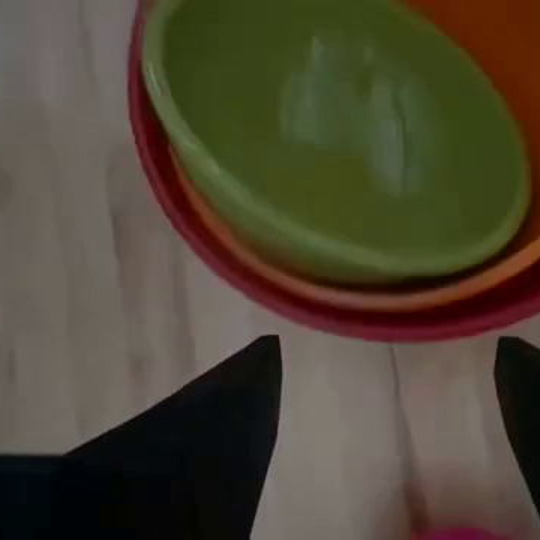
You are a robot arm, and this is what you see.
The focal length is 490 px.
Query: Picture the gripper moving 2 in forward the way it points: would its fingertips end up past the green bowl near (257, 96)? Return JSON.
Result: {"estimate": false}
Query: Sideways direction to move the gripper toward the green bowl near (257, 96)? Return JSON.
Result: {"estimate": "left"}
